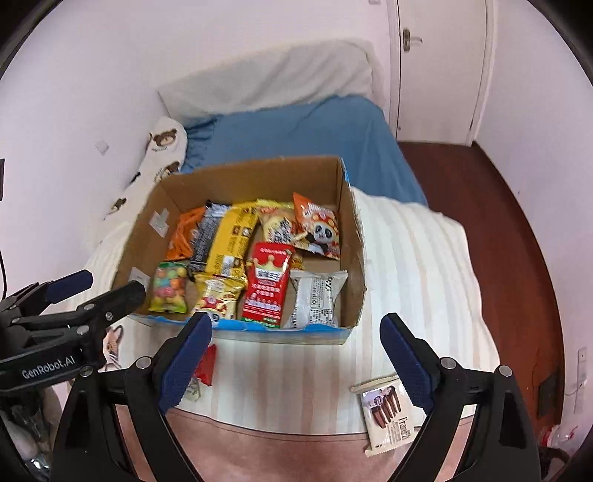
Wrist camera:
Prompt: Find the distance between the point at (194, 299) and the camera. (Unit: millimetres) Write numbers in words.
Response: Three hundred twenty-nine millimetres.

Prompt: Find the distance between the point at (446, 116) and the camera. (Unit: millimetres) Write numbers in words.
Response: One thousand three hundred one millimetres.

Prompt: Find the distance between the point at (155, 329) and the camera. (Unit: millimetres) Write numbers in words.
Response: Three hundred twenty-two millimetres.

Prompt: Find the distance between the point at (208, 143) and the camera. (Unit: millimetres) Write numbers in words.
Response: One thousand two hundred ten millimetres.

Prompt: Find the distance between the point at (188, 175) and the camera. (Unit: millimetres) Write numbers in words.
Response: Three hundred forty-eight millimetres.

Prompt: Find the distance between the point at (470, 207) and the camera. (Unit: millimetres) Write numbers in words.
Response: One thousand one hundred eighty-two millimetres.

